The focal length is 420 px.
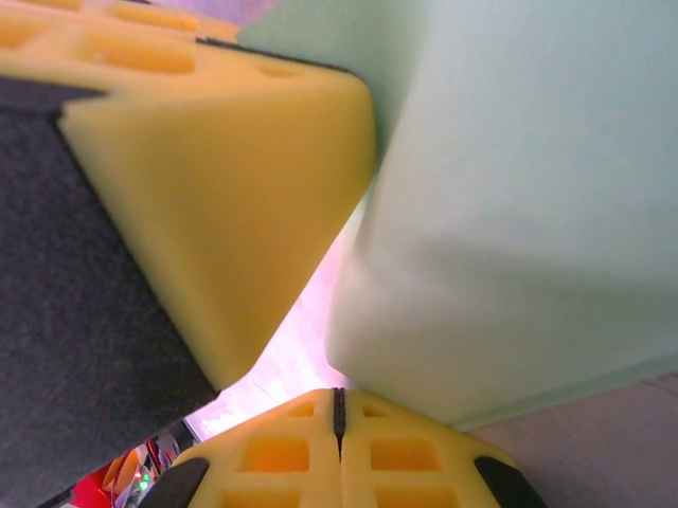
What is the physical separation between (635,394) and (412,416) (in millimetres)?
38

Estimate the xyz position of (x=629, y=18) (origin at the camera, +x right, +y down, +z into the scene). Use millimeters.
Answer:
(26, -21, 36)

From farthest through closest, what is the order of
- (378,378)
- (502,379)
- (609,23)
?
(378,378) > (502,379) > (609,23)

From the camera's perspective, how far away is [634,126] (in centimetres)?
3.9

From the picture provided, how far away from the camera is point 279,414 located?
0.077 m

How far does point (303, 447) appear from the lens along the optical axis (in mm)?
68

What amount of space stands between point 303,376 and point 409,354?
45 mm

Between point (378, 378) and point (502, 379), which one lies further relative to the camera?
point (378, 378)

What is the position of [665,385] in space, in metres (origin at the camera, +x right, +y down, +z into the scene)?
(0.035, 0.014, 0.044)

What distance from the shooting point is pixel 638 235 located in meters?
0.041

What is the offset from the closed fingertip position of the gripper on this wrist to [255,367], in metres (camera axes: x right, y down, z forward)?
(-0.027, 0.002, 0.044)

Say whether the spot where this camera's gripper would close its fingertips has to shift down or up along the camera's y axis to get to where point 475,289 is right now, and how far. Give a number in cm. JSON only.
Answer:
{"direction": "up", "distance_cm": 3.0}

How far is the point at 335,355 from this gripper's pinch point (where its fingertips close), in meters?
0.013

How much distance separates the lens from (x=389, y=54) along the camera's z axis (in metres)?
0.054

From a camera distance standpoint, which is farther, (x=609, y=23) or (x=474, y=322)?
(x=474, y=322)

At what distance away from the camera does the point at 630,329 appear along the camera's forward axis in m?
0.044

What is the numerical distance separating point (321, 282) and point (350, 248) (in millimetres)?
15

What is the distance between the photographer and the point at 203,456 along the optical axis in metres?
0.063

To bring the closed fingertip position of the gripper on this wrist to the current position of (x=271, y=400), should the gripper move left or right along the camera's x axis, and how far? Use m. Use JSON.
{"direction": "left", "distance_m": 0.022}

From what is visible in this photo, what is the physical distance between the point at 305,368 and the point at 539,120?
83 millimetres

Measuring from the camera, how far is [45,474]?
47mm

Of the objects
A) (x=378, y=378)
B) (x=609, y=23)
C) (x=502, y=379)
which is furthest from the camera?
(x=378, y=378)

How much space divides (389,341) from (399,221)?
25mm

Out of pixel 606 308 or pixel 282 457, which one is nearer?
pixel 606 308

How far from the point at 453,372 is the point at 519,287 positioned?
0.82 inches

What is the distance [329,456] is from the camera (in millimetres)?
63

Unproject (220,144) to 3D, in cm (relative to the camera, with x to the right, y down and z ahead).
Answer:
(-0.9, -0.9, 3.5)
